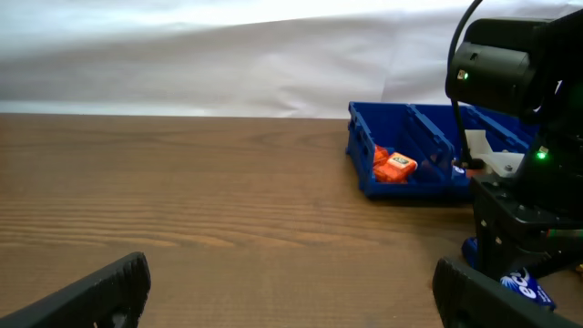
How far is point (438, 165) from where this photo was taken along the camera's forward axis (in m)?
0.378

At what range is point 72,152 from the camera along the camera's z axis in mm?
482

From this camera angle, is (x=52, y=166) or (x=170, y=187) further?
(x=52, y=166)

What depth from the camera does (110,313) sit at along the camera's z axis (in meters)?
0.086

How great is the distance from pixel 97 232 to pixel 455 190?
1.436ft

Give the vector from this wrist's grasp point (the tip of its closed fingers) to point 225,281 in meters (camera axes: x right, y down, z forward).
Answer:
(-0.058, 0.078, 0.189)

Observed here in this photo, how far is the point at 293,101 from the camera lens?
1.986ft

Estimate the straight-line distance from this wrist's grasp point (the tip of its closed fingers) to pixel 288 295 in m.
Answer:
0.197

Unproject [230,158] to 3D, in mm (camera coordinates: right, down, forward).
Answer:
(-89, -10, 479)

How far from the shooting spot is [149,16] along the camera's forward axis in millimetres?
517

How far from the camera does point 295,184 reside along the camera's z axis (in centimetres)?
42.4

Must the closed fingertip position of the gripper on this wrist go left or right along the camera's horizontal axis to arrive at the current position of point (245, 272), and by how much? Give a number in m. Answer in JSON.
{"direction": "left", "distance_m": 0.040}

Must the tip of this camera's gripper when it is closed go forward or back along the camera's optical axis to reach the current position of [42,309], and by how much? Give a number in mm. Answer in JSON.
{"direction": "back", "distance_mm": 32}

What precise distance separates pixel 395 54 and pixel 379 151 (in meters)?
0.238

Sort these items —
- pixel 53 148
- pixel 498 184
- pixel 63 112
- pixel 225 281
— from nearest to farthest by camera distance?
pixel 498 184 → pixel 225 281 → pixel 53 148 → pixel 63 112

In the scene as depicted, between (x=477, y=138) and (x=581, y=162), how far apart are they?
0.369 feet

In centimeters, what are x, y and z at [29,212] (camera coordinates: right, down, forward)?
(-31.3, 5.9, 35.8)

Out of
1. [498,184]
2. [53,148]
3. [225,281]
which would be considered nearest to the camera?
[498,184]

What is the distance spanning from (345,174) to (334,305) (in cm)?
22.2

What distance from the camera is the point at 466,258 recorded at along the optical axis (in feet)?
1.015

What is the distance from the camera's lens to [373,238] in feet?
1.112

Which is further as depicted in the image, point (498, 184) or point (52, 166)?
point (52, 166)

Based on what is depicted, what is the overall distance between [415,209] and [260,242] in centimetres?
20.8

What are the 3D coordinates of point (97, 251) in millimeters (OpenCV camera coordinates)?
(-198, 92, 311)

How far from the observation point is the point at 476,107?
47.7 cm

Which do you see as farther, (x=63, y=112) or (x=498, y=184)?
(x=63, y=112)

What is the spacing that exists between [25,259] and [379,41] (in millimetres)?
597
